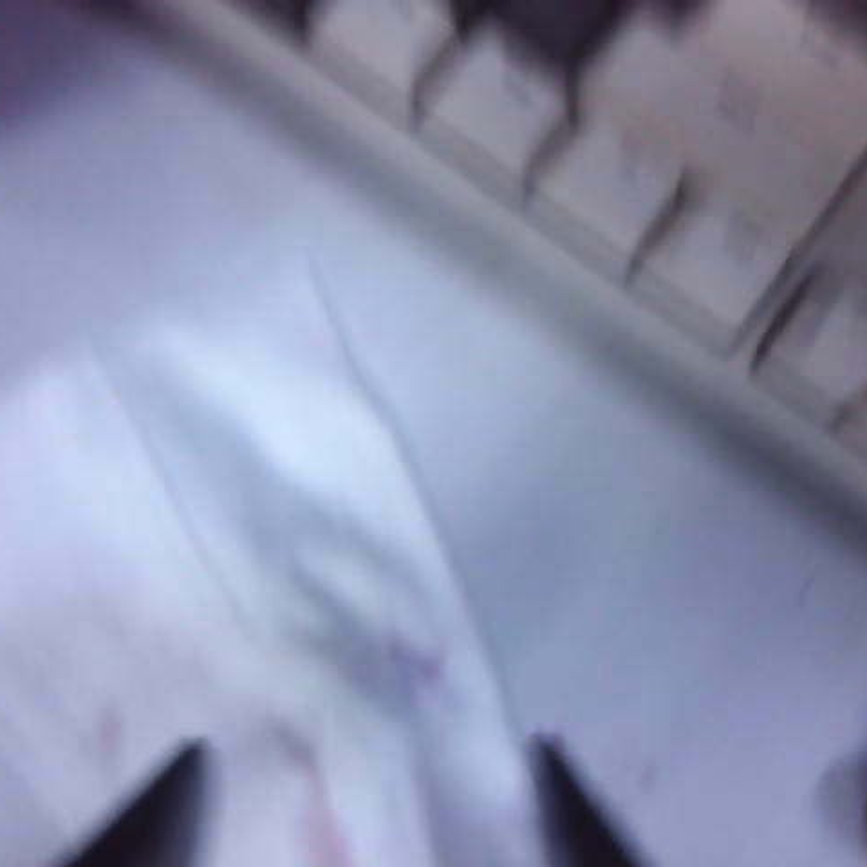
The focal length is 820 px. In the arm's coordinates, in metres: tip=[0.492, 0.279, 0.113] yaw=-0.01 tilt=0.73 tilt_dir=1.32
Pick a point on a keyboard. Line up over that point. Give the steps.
Keyboard: pixel (770, 185)
Spot straight below the gripper: (332, 665)
Error right in the image ≈ 0.072 m
Error up in the image ≈ 0.091 m
Image right, in the arm's axes = (cos(yaw), sin(yaw)) = (cos(-0.01), sin(-0.01)) = (1.000, -0.010)
Image up, in the arm's axes = (-sin(yaw), cos(yaw)) = (0.010, 1.000)
Move = error right × image right + error up × image up = 0.072 × (1.000, -0.010) + 0.091 × (0.010, 1.000) = (0.073, 0.090) m
Target = tip + move = (0.492, 0.279) + (0.073, 0.090) = (0.565, 0.369) m
Distance to move = √(0.073² + 0.090²) = 0.116 m
Already lined up (within 0.02 m)? 0.116 ≥ 0.02, so no
